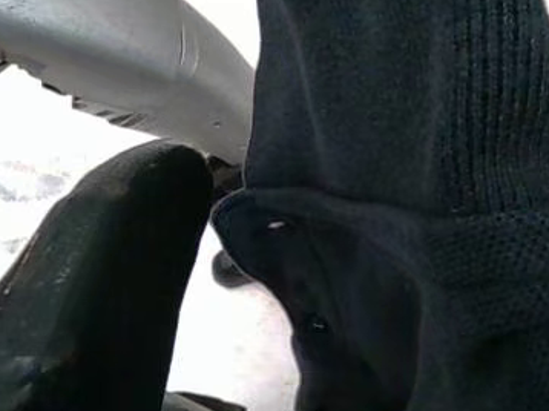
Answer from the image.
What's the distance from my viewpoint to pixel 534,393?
62 mm

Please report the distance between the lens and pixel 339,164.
89 mm

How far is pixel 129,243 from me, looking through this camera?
72 mm

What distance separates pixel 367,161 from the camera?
82 mm

